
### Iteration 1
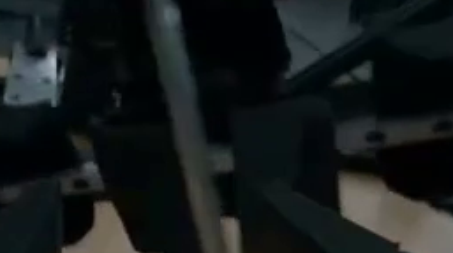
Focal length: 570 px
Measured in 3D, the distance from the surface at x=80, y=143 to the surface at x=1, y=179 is 33 millimetres.
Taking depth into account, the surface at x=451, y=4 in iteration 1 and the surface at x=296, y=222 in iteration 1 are 554 millimetres apart.
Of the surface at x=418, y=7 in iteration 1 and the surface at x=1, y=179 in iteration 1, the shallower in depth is the surface at x=1, y=179 in iteration 1.

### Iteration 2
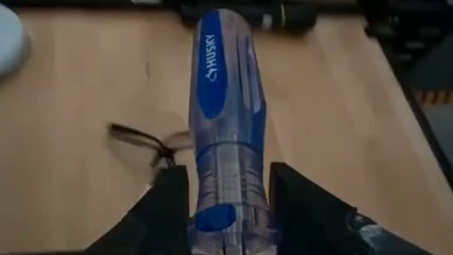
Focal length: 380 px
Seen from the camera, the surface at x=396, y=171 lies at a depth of 565 millimetres.
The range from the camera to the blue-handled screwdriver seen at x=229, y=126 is 106 millimetres.
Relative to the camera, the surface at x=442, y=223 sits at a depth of 542 millimetres.
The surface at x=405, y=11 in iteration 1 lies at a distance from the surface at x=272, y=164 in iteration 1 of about 458 millimetres.
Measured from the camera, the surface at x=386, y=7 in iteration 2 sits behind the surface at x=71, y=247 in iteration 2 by 311 millimetres.
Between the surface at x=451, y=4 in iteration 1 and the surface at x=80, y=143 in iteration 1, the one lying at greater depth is the surface at x=451, y=4 in iteration 1.
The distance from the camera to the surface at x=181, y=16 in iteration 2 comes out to 599 millimetres.
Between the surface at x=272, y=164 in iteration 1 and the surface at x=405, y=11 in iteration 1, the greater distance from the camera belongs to the surface at x=405, y=11 in iteration 1.
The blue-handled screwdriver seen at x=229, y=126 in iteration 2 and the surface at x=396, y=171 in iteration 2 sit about 524 millimetres from each other.
